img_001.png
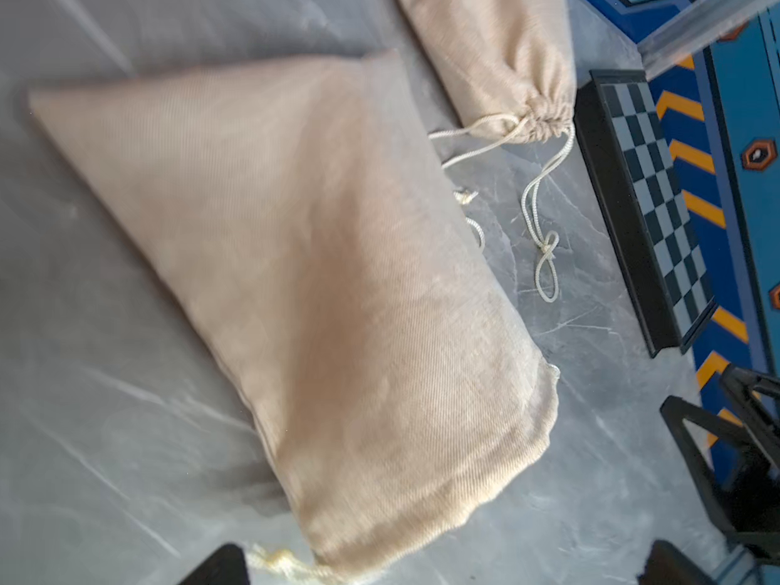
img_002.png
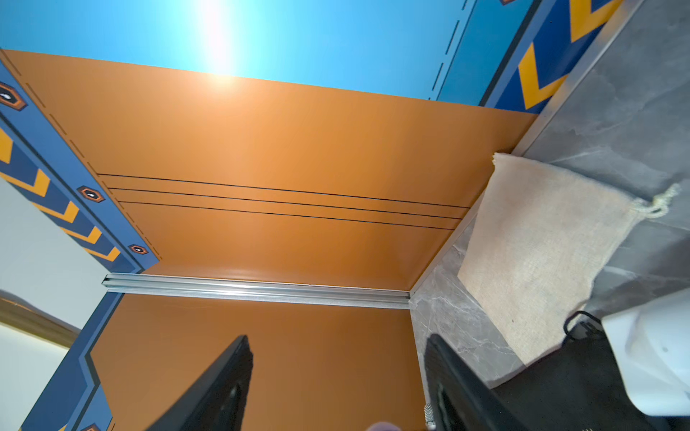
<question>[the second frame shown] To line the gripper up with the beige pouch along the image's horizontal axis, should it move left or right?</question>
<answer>right</answer>
